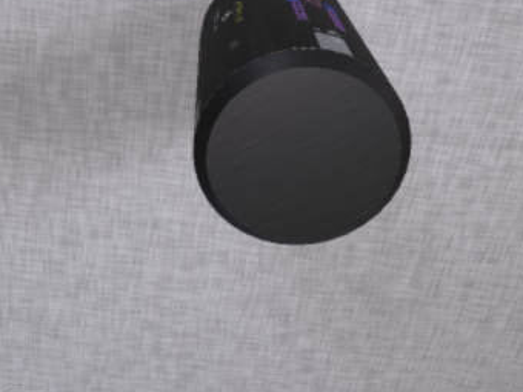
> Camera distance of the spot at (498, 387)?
Depth: 0.431 meters.
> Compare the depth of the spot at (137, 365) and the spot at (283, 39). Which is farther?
It would be the spot at (137, 365).
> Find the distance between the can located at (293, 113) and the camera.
Roughly 0.204 meters from the viewpoint.
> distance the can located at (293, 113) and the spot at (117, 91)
Estimated: 0.145 meters.
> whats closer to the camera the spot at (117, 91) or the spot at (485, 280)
the spot at (117, 91)
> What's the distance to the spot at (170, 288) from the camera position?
0.383 meters from the camera.
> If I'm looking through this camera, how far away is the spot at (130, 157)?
The spot at (130, 157) sits about 0.343 meters away.
